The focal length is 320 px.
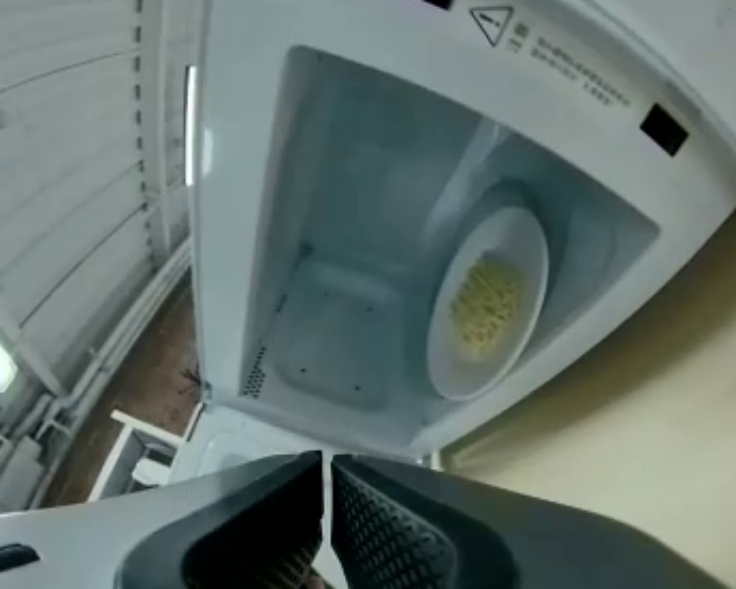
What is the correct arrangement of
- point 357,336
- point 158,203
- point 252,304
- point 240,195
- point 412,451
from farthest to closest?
point 158,203
point 357,336
point 412,451
point 252,304
point 240,195

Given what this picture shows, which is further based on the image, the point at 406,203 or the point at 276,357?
the point at 406,203

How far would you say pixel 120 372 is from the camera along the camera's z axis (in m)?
2.341

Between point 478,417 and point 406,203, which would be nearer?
point 478,417

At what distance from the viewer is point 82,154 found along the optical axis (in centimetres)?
182.2

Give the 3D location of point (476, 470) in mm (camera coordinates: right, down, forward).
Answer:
(106, 167, 284)

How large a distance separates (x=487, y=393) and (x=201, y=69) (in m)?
0.261

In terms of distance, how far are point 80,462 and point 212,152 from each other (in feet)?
10.167

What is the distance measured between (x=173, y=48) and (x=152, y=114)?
0.746 metres

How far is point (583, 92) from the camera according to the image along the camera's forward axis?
0.317ft

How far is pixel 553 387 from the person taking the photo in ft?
0.786

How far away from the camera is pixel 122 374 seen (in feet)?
7.670

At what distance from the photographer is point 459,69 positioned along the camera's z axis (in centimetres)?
9.7

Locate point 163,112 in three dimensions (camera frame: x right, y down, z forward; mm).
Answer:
(-1915, -1759, 2444)

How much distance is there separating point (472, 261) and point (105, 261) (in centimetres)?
331.5

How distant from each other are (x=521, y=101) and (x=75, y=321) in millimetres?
3331

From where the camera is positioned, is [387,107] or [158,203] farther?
[158,203]

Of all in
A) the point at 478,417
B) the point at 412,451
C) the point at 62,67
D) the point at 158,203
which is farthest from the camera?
the point at 158,203

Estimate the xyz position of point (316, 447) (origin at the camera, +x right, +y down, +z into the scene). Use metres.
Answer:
(-0.046, 0.144, 0.285)

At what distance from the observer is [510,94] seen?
3.98 inches

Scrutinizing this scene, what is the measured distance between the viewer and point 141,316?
2.543m

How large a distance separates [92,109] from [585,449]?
3.179 m

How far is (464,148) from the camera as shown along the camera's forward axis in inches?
14.73
